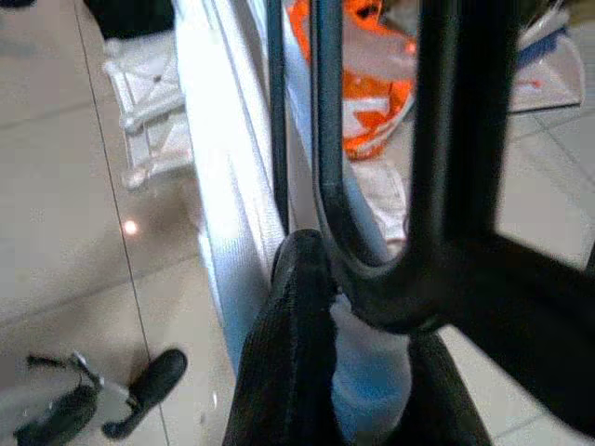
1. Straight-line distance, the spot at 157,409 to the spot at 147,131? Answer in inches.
Just about 26.3 inches.
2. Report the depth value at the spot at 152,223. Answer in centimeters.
Close to 88.7 centimeters.
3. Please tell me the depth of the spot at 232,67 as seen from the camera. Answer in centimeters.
The depth is 13.1 centimeters.
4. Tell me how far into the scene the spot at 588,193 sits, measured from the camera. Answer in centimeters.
Maybe 90.1 centimeters.
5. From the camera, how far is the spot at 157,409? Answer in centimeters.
The spot at 157,409 sits about 71.4 centimeters away.
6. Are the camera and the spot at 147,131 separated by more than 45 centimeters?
Yes.
